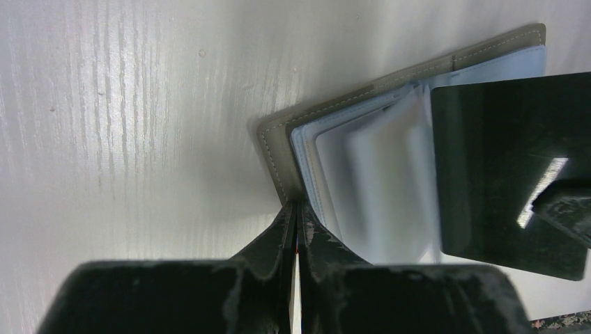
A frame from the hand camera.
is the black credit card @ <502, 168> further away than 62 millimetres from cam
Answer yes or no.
Yes
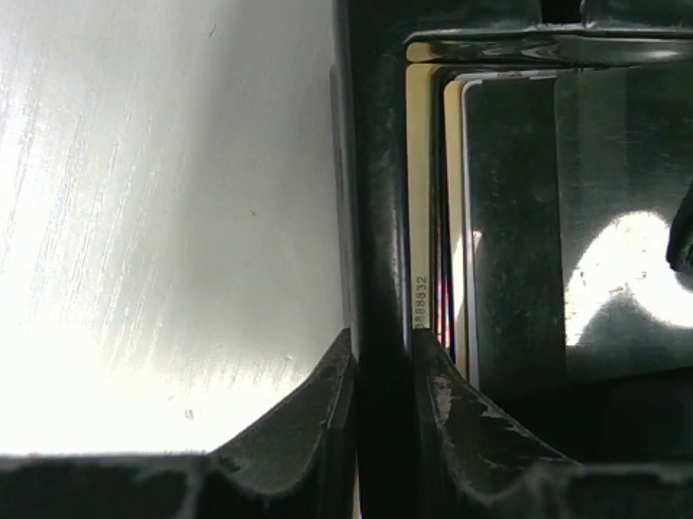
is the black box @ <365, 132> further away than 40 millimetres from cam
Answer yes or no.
Yes
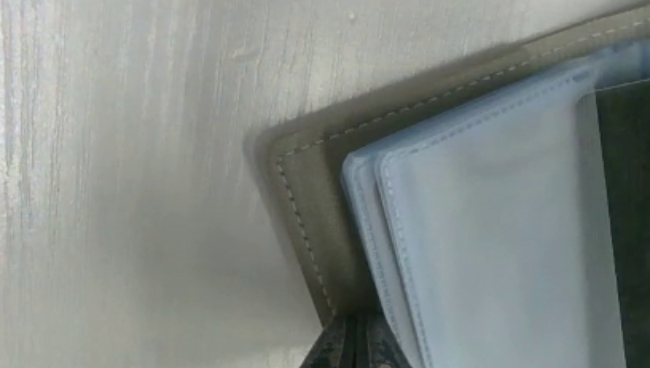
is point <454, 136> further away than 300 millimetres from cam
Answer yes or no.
No
